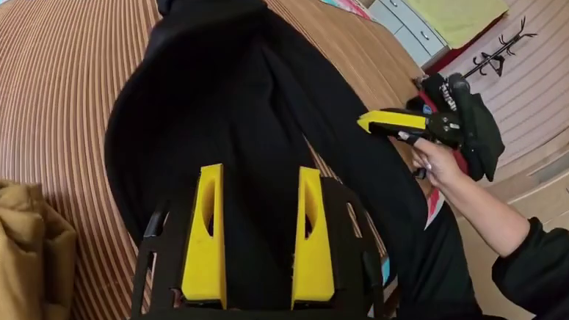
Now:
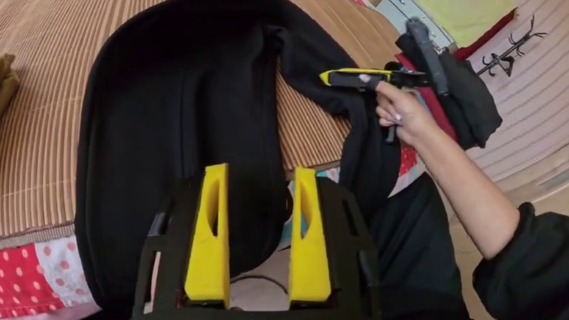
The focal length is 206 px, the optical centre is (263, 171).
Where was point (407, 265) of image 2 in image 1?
[438, 281]
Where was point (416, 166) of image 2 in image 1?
[439, 200]
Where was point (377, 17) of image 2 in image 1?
[384, 33]
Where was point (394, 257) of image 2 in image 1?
[428, 276]
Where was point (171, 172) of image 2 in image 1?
hidden
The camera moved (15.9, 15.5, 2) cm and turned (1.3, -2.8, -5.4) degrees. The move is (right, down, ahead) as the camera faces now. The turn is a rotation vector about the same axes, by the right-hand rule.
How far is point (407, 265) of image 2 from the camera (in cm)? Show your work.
Match in image 1: (438, 281)
Lens distortion: too large to triangulate
Depth by eye ≈ 33.1 cm
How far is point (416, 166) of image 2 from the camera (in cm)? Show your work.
Match in image 1: (439, 200)
Lens distortion: too large to triangulate
Depth by eye ≈ 43.6 cm
